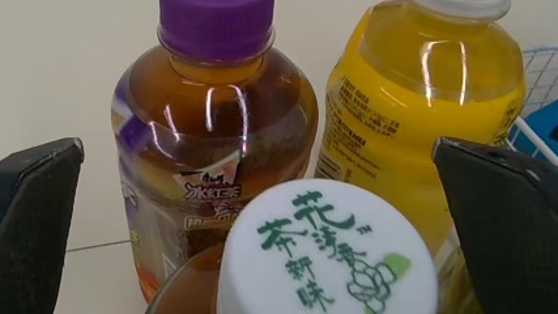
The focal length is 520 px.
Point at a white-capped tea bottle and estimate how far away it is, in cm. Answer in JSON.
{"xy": [326, 296], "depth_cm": 6.3}
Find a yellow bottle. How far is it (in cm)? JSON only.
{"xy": [435, 85], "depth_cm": 14.5}
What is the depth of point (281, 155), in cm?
14.6
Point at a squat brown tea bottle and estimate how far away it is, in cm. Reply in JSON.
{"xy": [214, 106], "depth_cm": 13.9}
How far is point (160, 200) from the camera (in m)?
0.151
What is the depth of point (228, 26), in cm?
12.2
